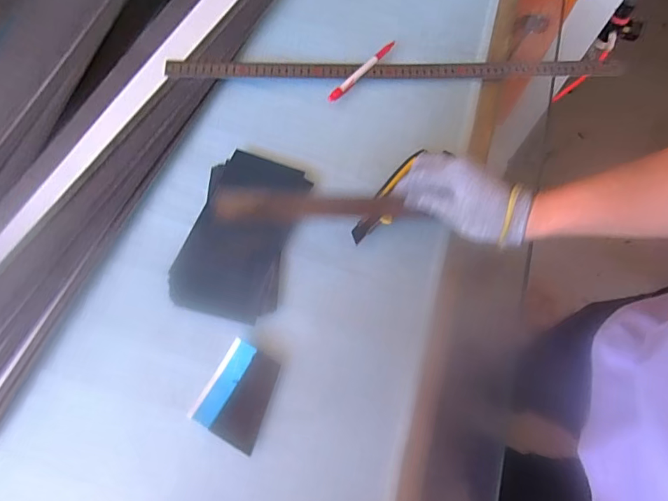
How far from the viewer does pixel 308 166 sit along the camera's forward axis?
0.559 metres

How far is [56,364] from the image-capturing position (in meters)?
0.473

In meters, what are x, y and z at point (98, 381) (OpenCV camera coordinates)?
(-0.248, 0.138, 0.469)

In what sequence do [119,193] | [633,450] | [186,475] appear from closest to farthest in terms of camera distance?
[633,450] → [186,475] → [119,193]

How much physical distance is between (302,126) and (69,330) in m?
0.367

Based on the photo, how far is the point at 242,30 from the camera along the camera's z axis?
630 mm

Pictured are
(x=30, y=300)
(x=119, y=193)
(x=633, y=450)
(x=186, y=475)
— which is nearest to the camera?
(x=633, y=450)

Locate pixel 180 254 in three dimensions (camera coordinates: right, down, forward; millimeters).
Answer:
(-169, 5, 491)

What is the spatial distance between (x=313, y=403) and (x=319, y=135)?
330 millimetres

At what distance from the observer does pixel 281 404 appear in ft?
1.524

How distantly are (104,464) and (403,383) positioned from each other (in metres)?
0.311

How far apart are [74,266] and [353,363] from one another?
336 millimetres

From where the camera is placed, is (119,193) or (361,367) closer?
(361,367)

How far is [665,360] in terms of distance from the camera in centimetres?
29.9

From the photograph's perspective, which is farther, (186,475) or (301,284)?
(301,284)

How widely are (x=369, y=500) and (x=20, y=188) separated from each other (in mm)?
525

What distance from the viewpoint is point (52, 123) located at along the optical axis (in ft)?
1.854

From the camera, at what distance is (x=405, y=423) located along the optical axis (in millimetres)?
465

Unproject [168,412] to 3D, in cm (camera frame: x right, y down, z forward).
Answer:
(-16.9, 16.7, 45.5)

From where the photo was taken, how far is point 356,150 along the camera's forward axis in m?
0.570

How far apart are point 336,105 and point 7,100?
431mm

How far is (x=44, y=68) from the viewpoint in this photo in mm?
609
